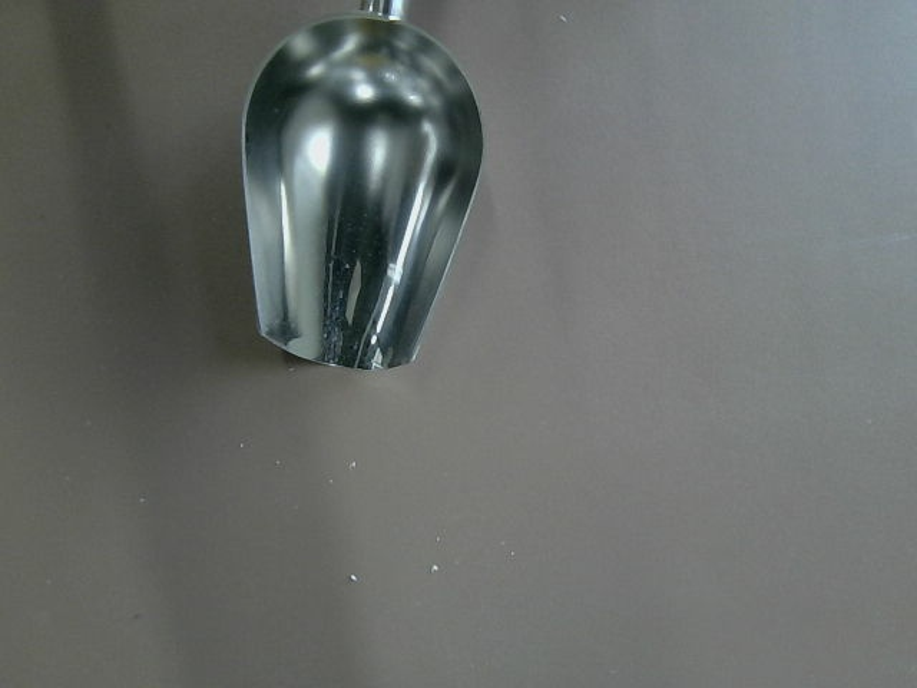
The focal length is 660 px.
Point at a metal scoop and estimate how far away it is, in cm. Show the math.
Location: (364, 144)
Opposite edges: (245, 184), (474, 184)
Apparent size = 474 − 245 = 229 px
Real size ≈ 9.3 cm
Depth = focal length × real size / apparent size = 660 × 9.3 / 229 = 26.8 cm
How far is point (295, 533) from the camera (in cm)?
31.9
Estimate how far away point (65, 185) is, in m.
0.302
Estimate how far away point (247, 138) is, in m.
0.265
